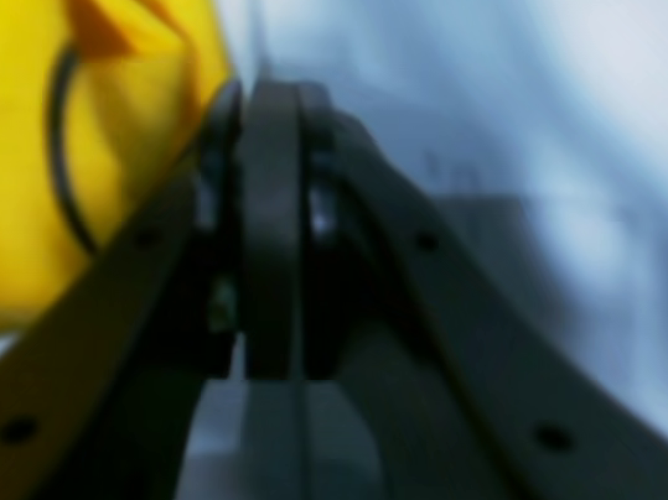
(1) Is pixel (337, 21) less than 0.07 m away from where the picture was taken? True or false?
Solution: False
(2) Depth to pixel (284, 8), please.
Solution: 13.5 cm
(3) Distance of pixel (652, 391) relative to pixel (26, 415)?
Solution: 12.8 cm
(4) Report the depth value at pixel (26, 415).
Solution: 5.9 cm
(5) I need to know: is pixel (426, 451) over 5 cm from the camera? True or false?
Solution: True
